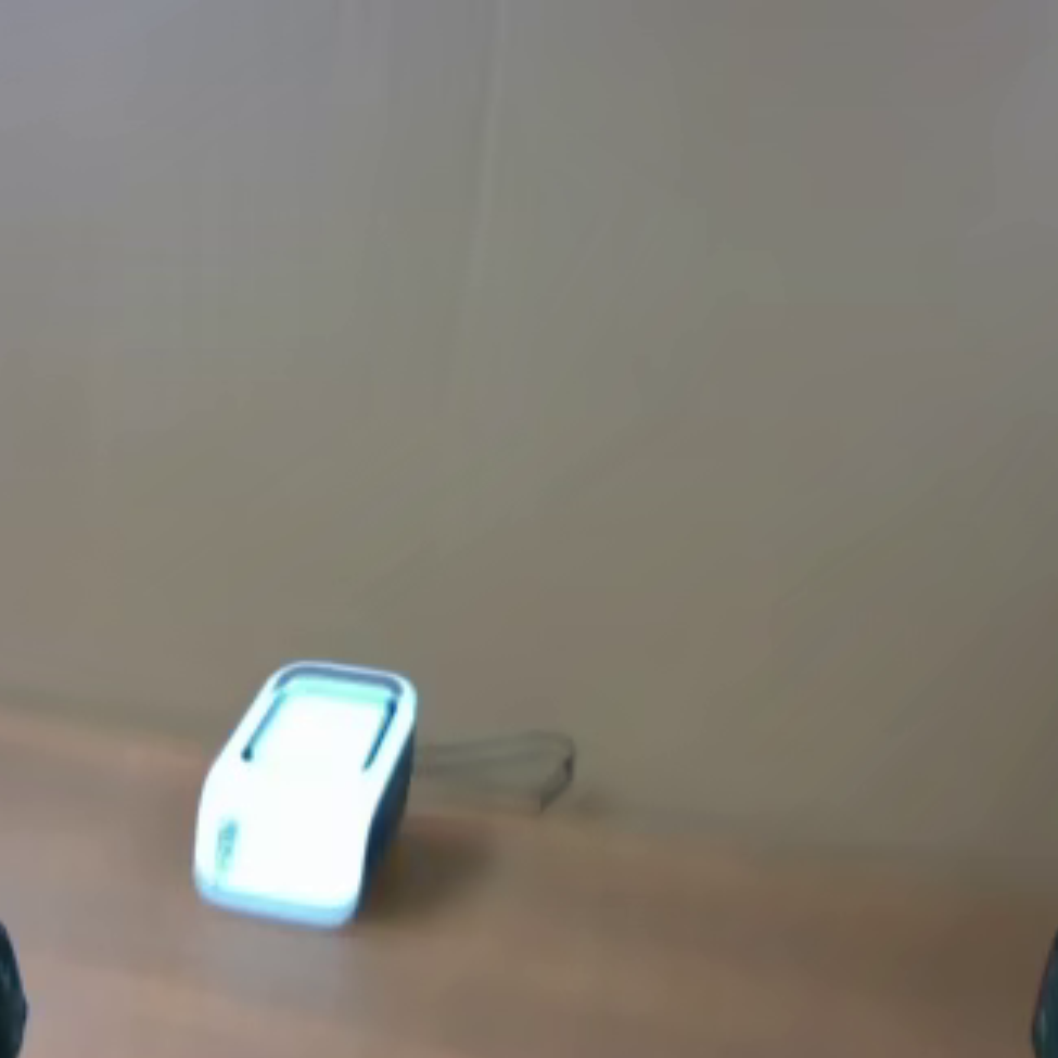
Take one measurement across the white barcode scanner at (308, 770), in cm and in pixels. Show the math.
Physical span ≈ 14.7 cm
Edges: (278, 919), (330, 664)
Apparent span = √((330 - 278)² + (919 - 664)²) = 260 px
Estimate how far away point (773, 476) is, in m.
0.61
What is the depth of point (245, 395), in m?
0.67
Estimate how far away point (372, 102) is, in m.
0.61
